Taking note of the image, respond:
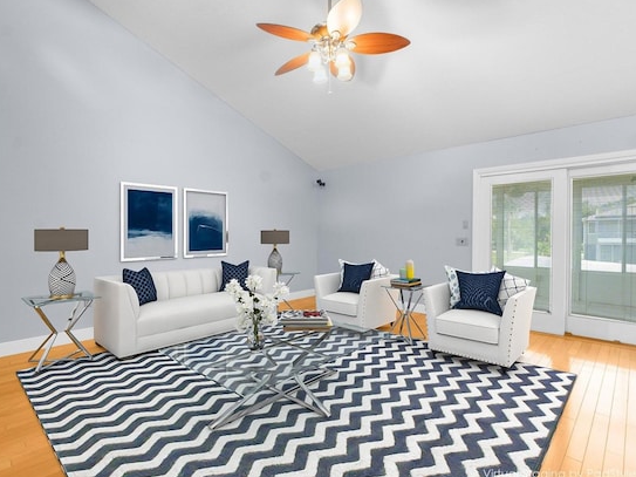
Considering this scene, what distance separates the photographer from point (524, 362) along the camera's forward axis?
11.3 ft

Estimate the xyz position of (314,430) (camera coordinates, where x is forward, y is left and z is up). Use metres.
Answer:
(2.18, 0.03, -1.20)

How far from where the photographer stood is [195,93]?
4990 mm

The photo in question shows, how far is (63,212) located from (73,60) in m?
1.76

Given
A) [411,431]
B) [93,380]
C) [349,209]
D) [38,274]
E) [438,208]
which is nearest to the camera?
[411,431]

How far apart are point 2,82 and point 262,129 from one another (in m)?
3.43

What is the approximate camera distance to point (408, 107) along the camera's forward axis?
4.58 meters

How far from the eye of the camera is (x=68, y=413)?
92.1 inches

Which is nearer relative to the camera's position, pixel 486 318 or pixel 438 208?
pixel 486 318

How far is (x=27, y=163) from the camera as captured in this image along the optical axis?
3574mm

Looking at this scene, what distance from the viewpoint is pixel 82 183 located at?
396 centimetres

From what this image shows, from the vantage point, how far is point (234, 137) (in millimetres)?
5536

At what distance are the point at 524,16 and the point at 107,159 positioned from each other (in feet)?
15.1

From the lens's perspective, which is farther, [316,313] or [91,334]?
[91,334]

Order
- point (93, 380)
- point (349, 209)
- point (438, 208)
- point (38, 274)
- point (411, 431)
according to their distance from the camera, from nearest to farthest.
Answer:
point (411, 431)
point (93, 380)
point (38, 274)
point (438, 208)
point (349, 209)

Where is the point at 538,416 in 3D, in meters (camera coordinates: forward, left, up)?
(2.42, -1.47, -1.19)

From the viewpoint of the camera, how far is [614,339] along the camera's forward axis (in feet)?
13.5

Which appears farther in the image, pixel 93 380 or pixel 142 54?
pixel 142 54

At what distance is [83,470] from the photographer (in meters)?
1.77

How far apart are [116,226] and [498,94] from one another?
4.79 metres

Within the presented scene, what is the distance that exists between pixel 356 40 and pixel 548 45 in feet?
6.29

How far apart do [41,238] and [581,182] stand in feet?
19.2

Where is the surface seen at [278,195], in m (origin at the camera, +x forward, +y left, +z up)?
(6.25, 0.73, 0.78)
